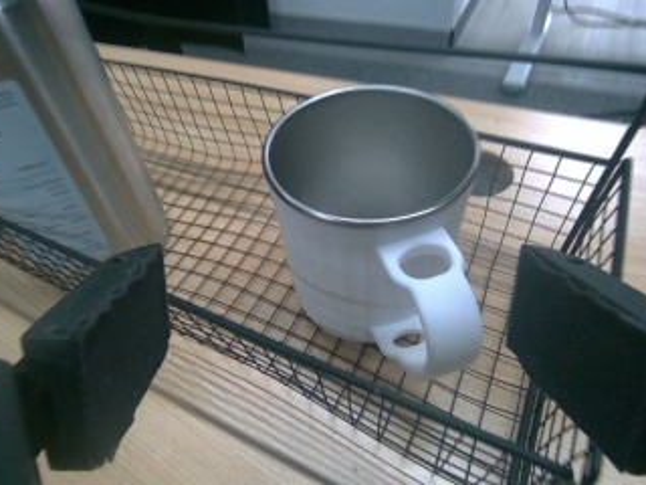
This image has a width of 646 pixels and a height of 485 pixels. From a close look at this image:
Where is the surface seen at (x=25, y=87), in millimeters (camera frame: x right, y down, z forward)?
(-125, -65, 177)

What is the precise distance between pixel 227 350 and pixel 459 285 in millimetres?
138

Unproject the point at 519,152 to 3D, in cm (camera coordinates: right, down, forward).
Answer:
(14.1, -6.5, 32.3)

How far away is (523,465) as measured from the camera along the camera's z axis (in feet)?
0.571

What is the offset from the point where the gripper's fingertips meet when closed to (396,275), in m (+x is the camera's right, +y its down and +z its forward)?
(0.022, 0.005, 0.040)

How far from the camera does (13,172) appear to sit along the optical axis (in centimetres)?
19.6

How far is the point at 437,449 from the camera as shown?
0.656ft

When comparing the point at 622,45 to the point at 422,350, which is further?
the point at 622,45

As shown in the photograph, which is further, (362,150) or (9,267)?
(9,267)

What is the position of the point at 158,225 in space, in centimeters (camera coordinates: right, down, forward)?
(-10.6, -1.1, 27.8)

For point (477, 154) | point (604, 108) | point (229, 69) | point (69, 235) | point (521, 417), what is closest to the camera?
point (477, 154)

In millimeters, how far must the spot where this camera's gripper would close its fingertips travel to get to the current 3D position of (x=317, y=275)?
74

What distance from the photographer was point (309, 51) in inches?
69.07

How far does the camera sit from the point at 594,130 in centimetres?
33.2

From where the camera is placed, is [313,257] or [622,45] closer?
[313,257]

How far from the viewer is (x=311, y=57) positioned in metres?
1.724

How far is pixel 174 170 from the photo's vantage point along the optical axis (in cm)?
34.2

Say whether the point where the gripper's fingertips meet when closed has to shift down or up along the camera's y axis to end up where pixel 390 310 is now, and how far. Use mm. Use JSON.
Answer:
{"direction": "down", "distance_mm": 23}

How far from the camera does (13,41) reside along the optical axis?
6.59 inches

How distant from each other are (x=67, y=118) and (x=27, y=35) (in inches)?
1.45

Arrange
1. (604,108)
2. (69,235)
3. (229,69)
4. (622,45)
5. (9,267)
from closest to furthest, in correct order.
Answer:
(69,235)
(9,267)
(229,69)
(604,108)
(622,45)

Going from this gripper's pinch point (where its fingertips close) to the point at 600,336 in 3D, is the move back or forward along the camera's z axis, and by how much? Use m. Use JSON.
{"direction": "back", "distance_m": 0.040}

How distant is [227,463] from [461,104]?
313 millimetres

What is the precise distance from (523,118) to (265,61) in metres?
1.574

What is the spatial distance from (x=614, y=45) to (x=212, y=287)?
1.847 m

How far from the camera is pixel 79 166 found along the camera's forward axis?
0.210 metres
